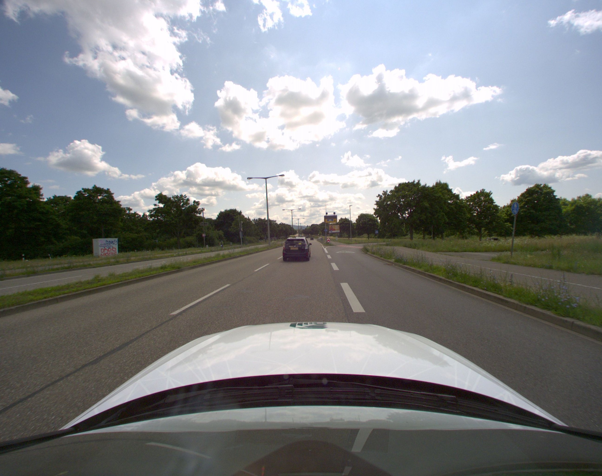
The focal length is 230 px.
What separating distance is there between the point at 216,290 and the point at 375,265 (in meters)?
8.21

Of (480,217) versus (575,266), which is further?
(480,217)

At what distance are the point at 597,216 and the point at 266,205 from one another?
2463 inches

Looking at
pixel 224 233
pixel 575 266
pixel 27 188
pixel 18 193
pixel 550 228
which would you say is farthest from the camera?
pixel 224 233

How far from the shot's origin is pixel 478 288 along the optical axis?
589 cm

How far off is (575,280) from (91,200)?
185 feet

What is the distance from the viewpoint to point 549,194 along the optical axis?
155 feet

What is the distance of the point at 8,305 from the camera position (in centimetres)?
474

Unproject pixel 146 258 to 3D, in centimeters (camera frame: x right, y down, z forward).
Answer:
(-1448, 194, 2061)

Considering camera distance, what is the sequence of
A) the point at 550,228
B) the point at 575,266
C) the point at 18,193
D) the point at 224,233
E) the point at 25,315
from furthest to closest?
the point at 224,233
the point at 550,228
the point at 18,193
the point at 575,266
the point at 25,315

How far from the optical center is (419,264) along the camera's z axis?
32.9ft

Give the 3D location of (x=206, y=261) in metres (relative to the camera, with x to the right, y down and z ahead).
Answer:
(-5.81, 1.42, 13.23)

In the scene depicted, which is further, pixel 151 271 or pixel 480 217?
pixel 480 217

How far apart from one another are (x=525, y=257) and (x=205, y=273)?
46.4 feet

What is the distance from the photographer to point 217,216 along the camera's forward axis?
75401mm

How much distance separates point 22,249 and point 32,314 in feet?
157

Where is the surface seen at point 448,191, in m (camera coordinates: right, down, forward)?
(31.66, -9.73, 49.64)

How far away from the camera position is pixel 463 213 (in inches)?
1817

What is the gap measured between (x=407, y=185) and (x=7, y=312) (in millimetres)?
49777

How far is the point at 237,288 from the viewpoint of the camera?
21.9 feet

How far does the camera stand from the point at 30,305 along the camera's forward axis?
5039 millimetres

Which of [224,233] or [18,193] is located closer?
[18,193]

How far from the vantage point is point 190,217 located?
46355 millimetres
